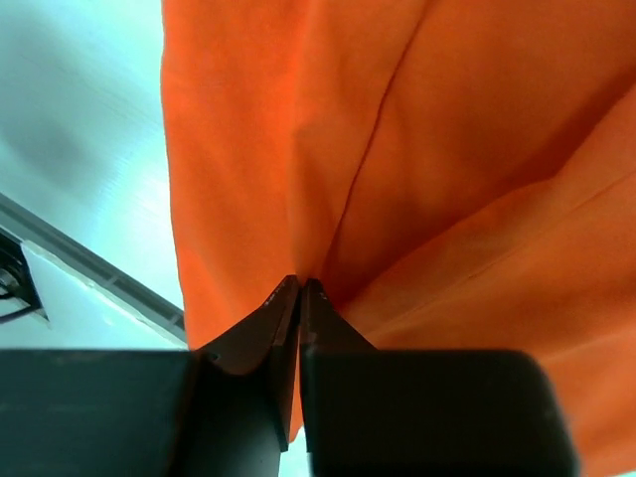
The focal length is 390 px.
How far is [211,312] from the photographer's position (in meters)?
0.199

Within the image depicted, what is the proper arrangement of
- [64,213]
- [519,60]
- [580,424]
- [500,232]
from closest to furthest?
[519,60], [500,232], [580,424], [64,213]

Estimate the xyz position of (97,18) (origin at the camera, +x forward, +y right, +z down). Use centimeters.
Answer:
(13.8, -7.9, -8.1)

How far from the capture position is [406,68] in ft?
0.365

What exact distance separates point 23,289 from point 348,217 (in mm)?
344

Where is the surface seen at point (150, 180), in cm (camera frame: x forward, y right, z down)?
(17.8, -7.7, -2.9)

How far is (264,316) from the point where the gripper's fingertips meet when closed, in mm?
47

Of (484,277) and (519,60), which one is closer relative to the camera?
(519,60)

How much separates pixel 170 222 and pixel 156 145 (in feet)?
0.136

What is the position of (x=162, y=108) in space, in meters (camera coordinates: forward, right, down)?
(0.146, -0.059, -0.051)

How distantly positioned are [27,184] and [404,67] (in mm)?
238

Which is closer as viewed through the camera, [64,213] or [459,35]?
[459,35]

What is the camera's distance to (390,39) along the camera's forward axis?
106 millimetres

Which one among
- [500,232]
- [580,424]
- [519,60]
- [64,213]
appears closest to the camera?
[519,60]

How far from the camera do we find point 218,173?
5.90 inches

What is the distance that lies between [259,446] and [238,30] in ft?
0.378

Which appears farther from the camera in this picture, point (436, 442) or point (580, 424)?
point (580, 424)

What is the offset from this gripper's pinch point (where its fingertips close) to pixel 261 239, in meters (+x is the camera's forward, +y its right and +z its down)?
(0.008, -0.016, -0.018)

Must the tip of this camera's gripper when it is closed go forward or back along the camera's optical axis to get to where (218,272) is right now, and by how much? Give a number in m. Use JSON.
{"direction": "forward", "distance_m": 0.027}

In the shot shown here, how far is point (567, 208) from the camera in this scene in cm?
11.3

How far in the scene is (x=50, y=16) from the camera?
0.482ft

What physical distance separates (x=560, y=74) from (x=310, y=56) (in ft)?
0.223

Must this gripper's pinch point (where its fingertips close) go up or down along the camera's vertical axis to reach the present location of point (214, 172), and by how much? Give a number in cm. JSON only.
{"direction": "up", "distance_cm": 4.4}

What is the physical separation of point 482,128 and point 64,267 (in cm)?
29.2

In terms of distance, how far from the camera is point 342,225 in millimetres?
144

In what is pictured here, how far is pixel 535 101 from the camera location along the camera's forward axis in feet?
0.347

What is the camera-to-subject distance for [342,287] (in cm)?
15.8
